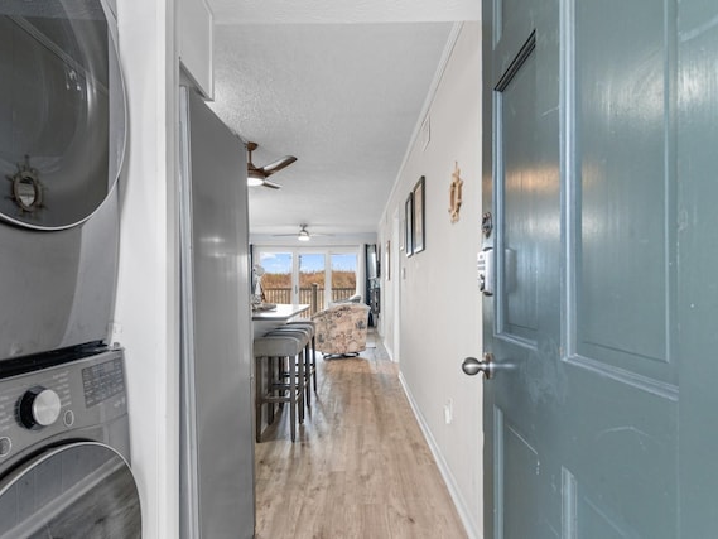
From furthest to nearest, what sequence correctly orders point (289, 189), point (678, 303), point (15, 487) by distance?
1. point (289, 189)
2. point (15, 487)
3. point (678, 303)

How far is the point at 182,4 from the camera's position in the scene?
122 cm

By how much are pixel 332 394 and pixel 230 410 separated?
2.72 metres

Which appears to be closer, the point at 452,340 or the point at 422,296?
the point at 452,340

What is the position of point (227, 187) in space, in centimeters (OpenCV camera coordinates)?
(-49, -31, 151)

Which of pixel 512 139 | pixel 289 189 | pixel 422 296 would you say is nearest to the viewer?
pixel 512 139

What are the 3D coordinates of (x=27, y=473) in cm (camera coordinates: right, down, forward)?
(-50, 31, 60)

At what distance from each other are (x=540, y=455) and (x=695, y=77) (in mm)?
637

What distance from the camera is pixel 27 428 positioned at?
62cm

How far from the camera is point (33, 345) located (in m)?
0.67

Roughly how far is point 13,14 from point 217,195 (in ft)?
2.67

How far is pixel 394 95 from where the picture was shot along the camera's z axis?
275cm

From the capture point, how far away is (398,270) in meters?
5.32

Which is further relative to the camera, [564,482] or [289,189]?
[289,189]

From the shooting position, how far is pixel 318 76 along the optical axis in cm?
247

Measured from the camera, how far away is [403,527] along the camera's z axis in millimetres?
1914

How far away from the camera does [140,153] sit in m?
0.96

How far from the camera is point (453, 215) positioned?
2108mm

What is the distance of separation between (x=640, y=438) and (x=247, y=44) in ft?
7.70

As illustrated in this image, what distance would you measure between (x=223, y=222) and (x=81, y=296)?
71cm

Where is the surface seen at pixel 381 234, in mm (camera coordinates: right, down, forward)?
(440, -690, 7898)

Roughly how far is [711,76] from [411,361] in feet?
11.6

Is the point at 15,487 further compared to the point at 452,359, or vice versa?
the point at 452,359
